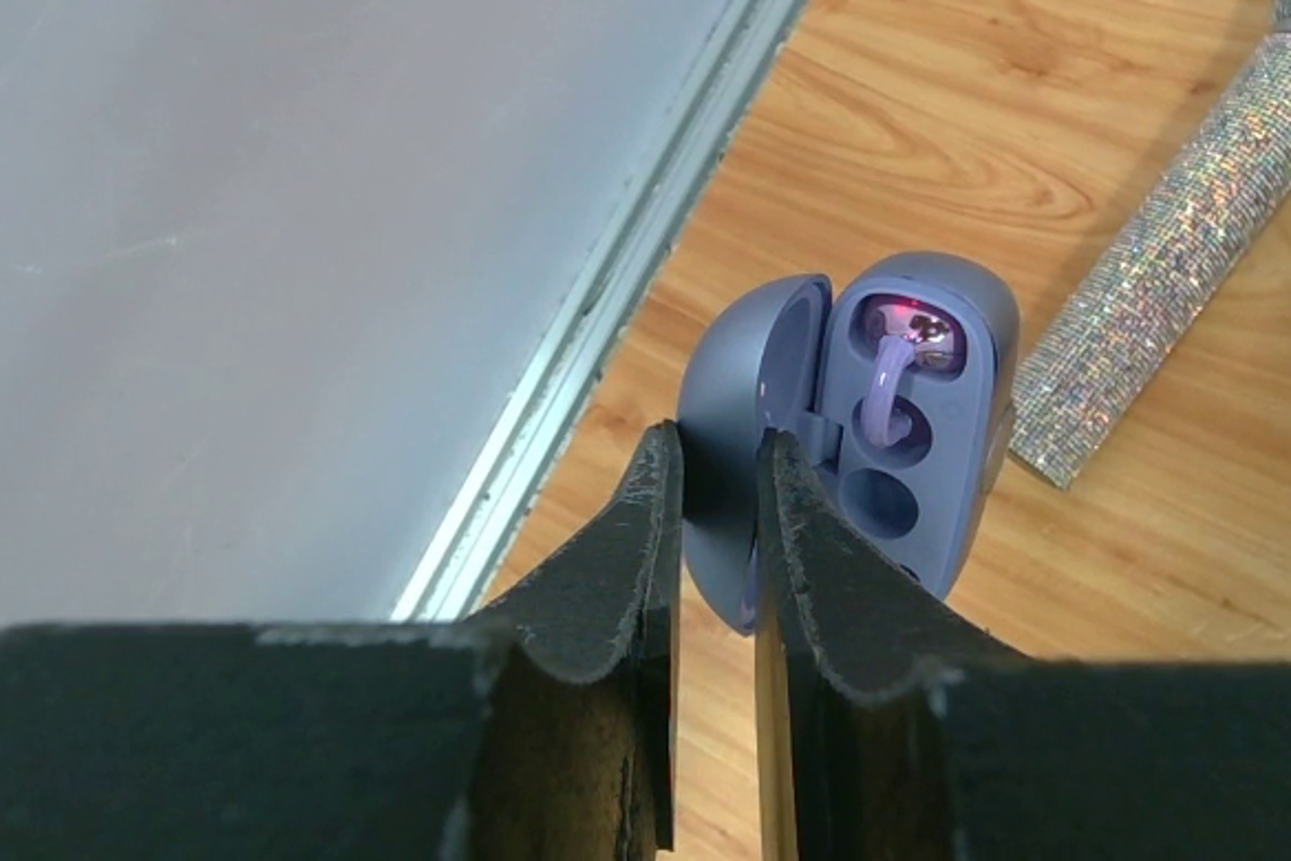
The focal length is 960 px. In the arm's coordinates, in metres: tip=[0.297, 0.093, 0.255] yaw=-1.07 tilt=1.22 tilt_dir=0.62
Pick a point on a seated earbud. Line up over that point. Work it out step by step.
Seated earbud: pixel (899, 354)
Going straight down, the gripper lands at: (906, 573)
Offset right in the picture ≈ 0.029 m
Offset up in the picture ≈ 0.011 m
Picture right, in the arm's axes = (cos(yaw), sin(yaw)) = (cos(-1.07), sin(-1.07)) = (0.480, -0.877)
Picture up, in the arm's axes = (-sin(yaw), cos(yaw)) = (0.877, 0.480)
Move = offset right · picture right + offset up · picture up = 0.029 · (0.480, -0.877) + 0.011 · (0.877, 0.480) = (0.024, -0.020) m
New position = tip + move = (0.297, 0.093) + (0.024, -0.020) = (0.321, 0.073) m
Distance to move = √(0.024² + (-0.020)²) = 0.031 m
Already lined up (within 0.02 m)? 0.031 ≥ 0.02, so no
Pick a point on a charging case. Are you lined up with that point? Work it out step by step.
Charging case: pixel (905, 464)
Going straight down, the gripper lands at: (906, 573)
Offset right in the picture ≈ 0.027 m
Offset up in the picture ≈ -0.002 m
Picture right, in the arm's axes = (cos(yaw), sin(yaw)) = (cos(-1.07), sin(-1.07)) = (0.480, -0.877)
Picture up, in the arm's axes = (-sin(yaw), cos(yaw)) = (0.877, 0.480)
Move = offset right · picture right + offset up · picture up = 0.027 · (0.480, -0.877) + (-0.002) · (0.877, 0.480) = (0.011, -0.025) m
New position = tip + move = (0.297, 0.093) + (0.011, -0.025) = (0.308, 0.068) m
Distance to move = √(0.011² + (-0.025)²) = 0.027 m
Lined up (within 0.02 m)? 0.027 ≥ 0.02, so no
